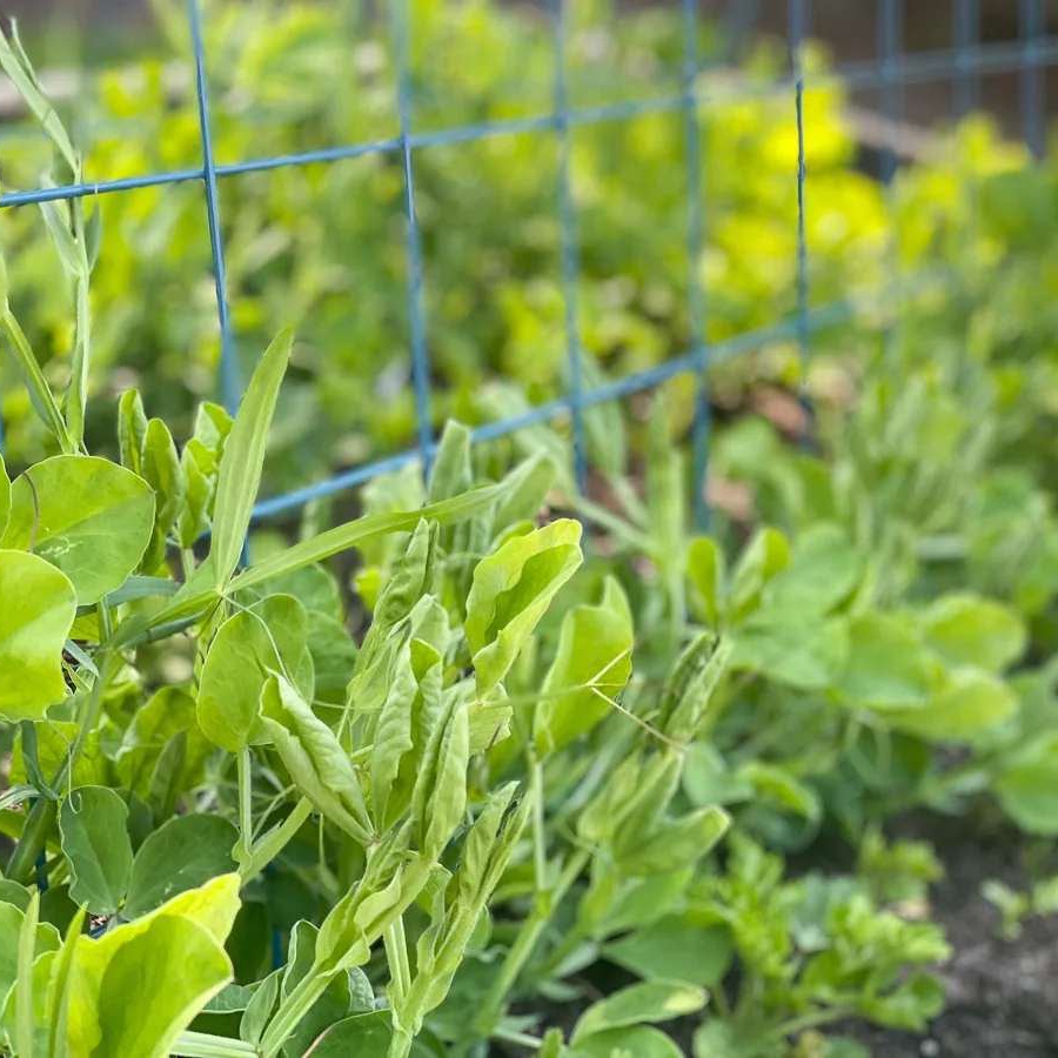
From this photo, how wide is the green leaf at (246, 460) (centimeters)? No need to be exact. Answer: Around 1 centimeter across.
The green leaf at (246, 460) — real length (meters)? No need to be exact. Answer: Maybe 0.07 meters.
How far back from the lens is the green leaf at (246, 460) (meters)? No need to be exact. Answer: Its depth is about 0.55 meters.
